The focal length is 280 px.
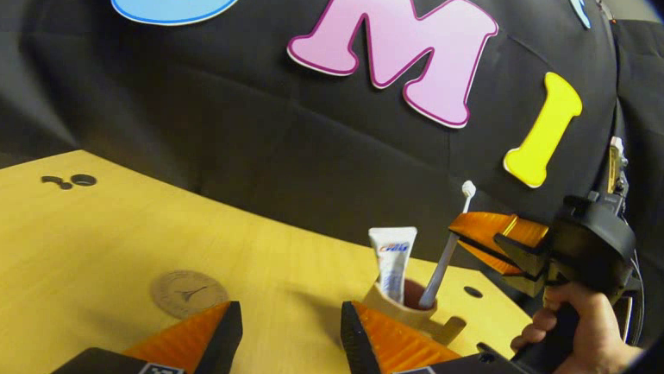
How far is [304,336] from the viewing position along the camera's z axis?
10.74 inches

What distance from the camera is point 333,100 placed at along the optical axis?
1.453ft

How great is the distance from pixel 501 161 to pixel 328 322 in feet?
1.679

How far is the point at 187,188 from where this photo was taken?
0.518 meters

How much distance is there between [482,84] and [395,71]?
0.194m

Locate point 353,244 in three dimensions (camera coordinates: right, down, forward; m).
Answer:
(0.049, 0.142, 0.596)

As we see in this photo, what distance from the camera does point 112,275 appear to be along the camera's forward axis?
0.221m

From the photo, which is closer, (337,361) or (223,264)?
(337,361)

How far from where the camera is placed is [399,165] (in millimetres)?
515

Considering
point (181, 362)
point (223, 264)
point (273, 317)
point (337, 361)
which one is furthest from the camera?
point (223, 264)

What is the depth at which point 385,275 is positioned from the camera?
0.268m

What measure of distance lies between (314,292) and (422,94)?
1.346ft

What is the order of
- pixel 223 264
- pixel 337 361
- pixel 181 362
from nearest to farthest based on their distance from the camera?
1. pixel 181 362
2. pixel 337 361
3. pixel 223 264

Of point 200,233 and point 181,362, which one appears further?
point 200,233

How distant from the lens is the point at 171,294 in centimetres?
24.7

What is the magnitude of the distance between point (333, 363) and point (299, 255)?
0.242 meters

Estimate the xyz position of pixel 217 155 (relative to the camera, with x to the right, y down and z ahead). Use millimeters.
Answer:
(-212, -68, 479)

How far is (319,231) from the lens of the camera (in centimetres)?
58.0

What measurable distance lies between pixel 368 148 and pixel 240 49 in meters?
0.296

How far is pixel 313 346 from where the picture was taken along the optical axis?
26.0cm

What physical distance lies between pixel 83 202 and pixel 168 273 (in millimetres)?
215

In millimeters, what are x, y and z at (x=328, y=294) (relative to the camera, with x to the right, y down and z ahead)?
(-1, 179, 376)

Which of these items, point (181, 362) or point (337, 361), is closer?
point (181, 362)
